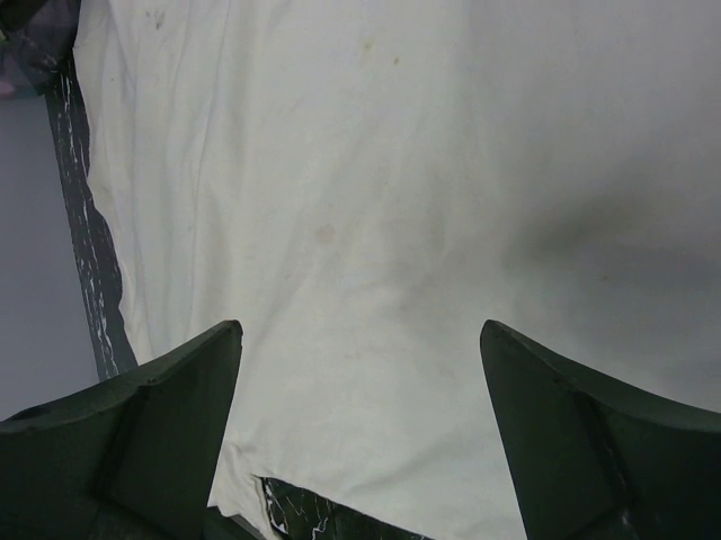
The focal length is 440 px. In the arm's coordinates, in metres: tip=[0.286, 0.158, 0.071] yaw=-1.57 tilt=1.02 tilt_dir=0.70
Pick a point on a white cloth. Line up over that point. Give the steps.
White cloth: at (362, 179)
Where the gripper would land: (457, 304)
Error right in the image ≈ -0.053 m
Error up in the image ≈ 0.054 m
Image right, in the arm's axes = (cos(yaw), sin(yaw)) = (cos(-1.57), sin(-1.57)) = (0.001, -1.000)
Image up, in the arm's axes = (-sin(yaw), cos(yaw)) = (1.000, 0.001)
Move = error right × image right + error up × image up = -0.053 × (0.001, -1.000) + 0.054 × (1.000, 0.001) = (0.054, 0.053) m
Goal = tip + move = (0.286, 0.158) + (0.054, 0.053) = (0.340, 0.211) m
Length of the move = √(0.054² + 0.053²) = 0.076 m
Lined up before the move (within 0.02 m)? 0.076 ≥ 0.02, so no
